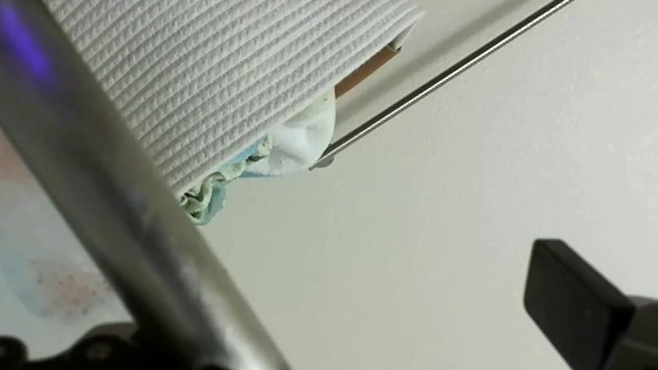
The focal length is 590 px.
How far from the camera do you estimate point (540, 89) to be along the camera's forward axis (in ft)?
3.375

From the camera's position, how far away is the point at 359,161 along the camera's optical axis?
3.450 ft

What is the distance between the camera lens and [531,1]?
3.304 feet

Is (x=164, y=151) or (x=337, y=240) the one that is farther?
(x=337, y=240)

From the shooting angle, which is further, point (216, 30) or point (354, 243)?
point (354, 243)

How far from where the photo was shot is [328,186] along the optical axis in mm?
1058

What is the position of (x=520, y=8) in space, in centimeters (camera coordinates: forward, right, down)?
(100.9, 30.6, -28.5)

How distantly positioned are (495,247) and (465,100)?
0.864 feet

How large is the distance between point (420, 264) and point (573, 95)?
37.7 cm

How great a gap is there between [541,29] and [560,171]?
23.6cm

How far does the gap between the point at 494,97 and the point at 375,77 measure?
0.199m

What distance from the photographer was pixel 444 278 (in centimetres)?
108.6

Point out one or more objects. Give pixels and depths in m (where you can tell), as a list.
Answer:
- handle [87, 168]
- towel bar [490, 48]: 0.995 m

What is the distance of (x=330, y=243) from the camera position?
1.073 m

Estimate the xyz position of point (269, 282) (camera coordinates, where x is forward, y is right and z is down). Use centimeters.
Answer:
(107.7, -11.1, 18.0)

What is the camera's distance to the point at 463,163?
1051 millimetres

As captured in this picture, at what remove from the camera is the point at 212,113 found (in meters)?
0.448
